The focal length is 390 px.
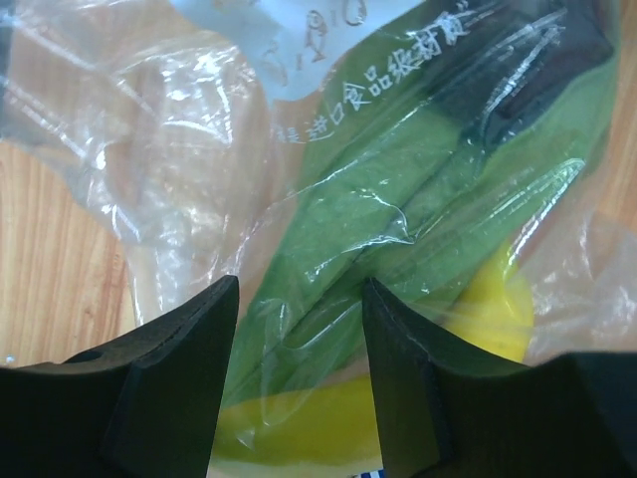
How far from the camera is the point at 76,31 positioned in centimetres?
17.3

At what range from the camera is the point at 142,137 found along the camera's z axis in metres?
0.18

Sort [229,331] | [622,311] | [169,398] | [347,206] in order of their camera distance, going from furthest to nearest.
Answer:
1. [622,311]
2. [347,206]
3. [229,331]
4. [169,398]

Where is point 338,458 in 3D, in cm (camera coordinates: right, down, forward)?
(1.0, 9.2, 16.0)

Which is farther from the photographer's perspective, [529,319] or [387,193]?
[529,319]

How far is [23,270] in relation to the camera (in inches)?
7.33

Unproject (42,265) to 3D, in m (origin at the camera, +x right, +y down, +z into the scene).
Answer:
(-0.133, 0.014, 0.186)

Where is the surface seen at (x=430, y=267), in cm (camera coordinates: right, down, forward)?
(4.8, 1.3, 16.3)

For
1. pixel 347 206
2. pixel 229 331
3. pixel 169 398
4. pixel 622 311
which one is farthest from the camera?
pixel 622 311

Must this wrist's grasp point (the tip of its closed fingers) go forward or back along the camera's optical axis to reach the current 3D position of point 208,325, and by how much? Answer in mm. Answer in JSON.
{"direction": "back", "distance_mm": 42}

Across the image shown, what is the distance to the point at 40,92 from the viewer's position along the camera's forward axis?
17.6 centimetres

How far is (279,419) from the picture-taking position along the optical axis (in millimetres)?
158

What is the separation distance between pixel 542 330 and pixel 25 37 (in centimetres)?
28.3

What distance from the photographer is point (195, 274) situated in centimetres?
18.8

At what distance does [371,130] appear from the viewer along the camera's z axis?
0.535ft

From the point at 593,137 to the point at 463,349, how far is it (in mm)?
154

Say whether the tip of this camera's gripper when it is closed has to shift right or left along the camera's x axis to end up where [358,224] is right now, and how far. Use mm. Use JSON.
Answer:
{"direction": "right", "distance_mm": 24}

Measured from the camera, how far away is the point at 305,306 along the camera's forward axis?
0.499ft

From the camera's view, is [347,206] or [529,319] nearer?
[347,206]

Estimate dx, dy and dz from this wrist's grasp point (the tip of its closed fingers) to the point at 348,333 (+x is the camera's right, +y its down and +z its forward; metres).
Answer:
(0.020, 0.020, 0.009)

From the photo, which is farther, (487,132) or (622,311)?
(622,311)

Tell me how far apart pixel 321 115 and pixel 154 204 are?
8.9 centimetres

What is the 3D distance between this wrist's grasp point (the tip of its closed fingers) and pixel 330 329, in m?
0.02

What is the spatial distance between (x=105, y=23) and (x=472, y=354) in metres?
0.20

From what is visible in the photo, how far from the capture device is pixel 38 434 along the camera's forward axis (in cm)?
4.7

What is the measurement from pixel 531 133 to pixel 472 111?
0.03 meters

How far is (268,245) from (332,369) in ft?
0.20
